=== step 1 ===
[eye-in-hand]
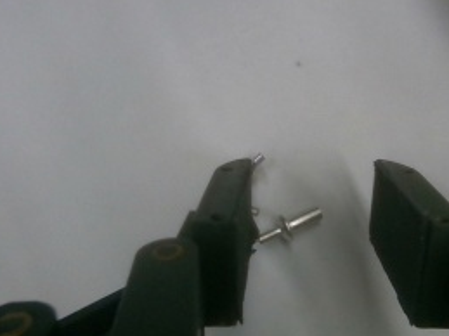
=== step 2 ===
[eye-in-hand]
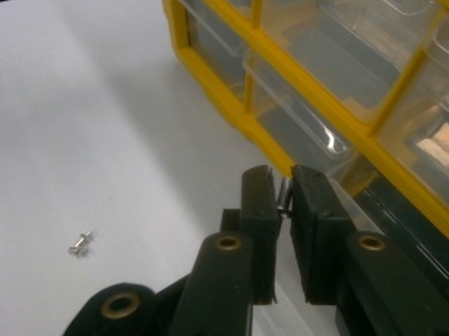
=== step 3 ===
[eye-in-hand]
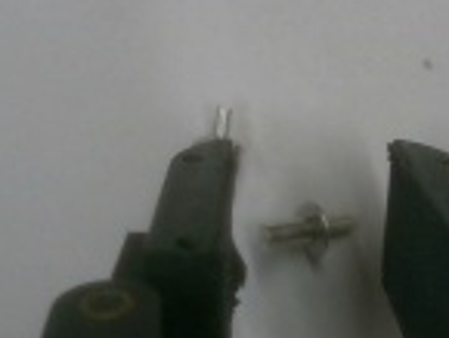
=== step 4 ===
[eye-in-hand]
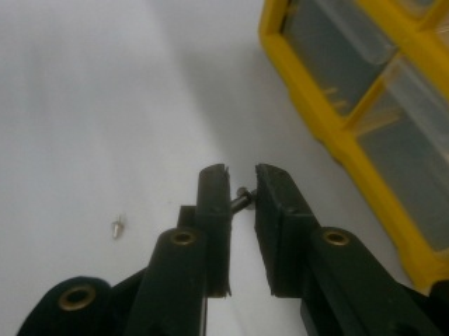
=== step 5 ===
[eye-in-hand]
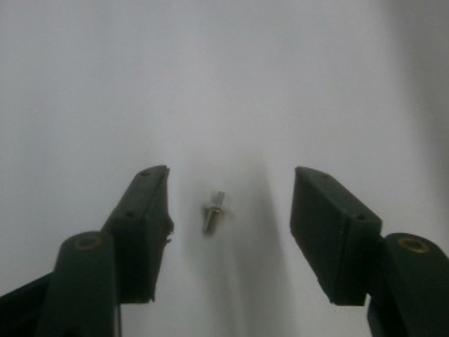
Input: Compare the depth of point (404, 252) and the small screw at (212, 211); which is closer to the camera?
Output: Point (404, 252)
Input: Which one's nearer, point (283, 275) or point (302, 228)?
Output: Point (302, 228)
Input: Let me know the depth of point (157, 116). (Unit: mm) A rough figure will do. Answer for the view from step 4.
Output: Approximately 269 mm
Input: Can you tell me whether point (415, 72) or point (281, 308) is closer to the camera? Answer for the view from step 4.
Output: Point (415, 72)
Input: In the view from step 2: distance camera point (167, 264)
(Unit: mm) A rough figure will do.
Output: Approximately 264 mm
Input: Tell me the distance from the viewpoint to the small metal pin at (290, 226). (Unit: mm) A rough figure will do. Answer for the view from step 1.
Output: Approximately 117 mm
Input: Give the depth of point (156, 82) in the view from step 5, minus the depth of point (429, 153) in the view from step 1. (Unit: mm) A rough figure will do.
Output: 20 mm
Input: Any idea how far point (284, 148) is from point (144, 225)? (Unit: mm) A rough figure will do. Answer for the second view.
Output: Approximately 143 mm
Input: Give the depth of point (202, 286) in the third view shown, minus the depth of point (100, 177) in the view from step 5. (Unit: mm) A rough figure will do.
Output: -50 mm
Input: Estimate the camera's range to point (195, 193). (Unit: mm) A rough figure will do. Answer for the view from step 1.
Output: Approximately 124 mm
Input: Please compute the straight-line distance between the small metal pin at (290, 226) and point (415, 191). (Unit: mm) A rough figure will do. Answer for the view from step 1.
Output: Approximately 48 mm
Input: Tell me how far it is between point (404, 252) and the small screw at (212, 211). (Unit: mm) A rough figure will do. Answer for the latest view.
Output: Approximately 73 mm
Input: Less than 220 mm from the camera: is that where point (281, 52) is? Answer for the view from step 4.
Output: No
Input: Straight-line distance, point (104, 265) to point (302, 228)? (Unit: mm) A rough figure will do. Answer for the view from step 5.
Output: Approximately 54 mm
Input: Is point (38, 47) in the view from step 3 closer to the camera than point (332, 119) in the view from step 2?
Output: Yes
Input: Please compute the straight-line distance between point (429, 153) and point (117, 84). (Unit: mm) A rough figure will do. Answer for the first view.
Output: Approximately 106 mm
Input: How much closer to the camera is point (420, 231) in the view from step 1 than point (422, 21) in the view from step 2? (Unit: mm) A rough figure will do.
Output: 60 mm
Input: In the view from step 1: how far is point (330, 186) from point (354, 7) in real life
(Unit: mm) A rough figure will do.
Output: Approximately 62 mm
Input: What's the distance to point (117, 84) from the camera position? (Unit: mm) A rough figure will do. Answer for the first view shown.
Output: Approximately 134 mm
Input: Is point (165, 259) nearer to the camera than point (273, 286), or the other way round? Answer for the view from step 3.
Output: Point (165, 259)
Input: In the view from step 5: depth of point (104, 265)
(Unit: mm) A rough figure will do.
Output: Approximately 61 mm
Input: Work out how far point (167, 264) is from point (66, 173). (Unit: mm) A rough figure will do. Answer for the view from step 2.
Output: Approximately 134 mm
